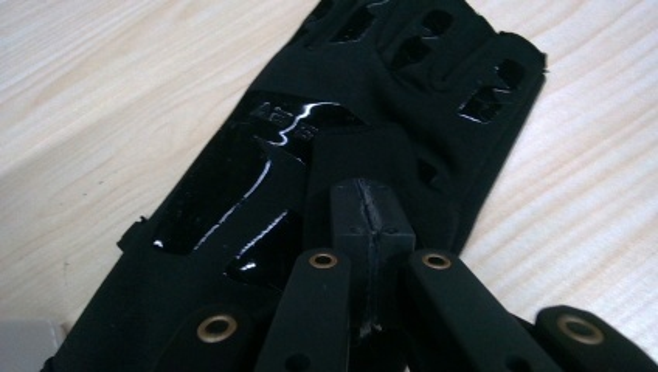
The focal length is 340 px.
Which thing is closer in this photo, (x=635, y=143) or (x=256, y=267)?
(x=256, y=267)

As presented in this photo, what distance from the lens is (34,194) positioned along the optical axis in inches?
5.67

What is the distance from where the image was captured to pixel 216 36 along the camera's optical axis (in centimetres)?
16.5

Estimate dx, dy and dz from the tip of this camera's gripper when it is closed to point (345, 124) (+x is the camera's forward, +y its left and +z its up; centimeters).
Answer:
(0.6, 0.4, 2.9)

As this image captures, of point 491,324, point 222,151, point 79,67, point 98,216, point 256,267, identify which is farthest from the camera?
point 79,67

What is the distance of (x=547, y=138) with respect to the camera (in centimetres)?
12.2

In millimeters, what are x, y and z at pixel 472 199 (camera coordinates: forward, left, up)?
(110, -47, -4)

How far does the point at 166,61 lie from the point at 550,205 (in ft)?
0.57

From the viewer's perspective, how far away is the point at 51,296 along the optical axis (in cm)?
12.5

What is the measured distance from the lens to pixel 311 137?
0.11 m

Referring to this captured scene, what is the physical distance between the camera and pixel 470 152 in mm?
112

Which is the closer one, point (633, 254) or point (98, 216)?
point (633, 254)

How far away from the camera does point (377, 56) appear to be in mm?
124

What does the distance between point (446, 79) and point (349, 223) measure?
0.07 metres

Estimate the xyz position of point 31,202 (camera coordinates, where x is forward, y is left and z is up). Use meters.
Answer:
(0.143, 0.127, -0.007)

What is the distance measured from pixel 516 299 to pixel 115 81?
19.2cm

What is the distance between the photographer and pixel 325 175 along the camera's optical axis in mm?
96

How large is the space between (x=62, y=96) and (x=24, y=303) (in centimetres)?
9.7

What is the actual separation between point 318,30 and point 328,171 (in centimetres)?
7.0

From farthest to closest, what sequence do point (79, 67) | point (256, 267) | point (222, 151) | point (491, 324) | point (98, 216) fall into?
point (79, 67)
point (98, 216)
point (222, 151)
point (256, 267)
point (491, 324)

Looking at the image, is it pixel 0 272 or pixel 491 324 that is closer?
pixel 491 324

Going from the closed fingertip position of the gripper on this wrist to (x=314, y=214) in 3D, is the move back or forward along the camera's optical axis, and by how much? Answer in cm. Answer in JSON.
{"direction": "back", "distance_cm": 2.2}

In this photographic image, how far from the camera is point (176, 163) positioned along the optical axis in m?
0.14

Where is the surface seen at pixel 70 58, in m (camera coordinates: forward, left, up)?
(0.173, 0.134, 0.067)

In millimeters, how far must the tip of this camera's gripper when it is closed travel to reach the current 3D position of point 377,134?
26

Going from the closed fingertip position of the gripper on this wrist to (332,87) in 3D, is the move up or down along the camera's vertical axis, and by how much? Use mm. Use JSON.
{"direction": "up", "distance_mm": 44}

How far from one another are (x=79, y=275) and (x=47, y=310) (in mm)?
16
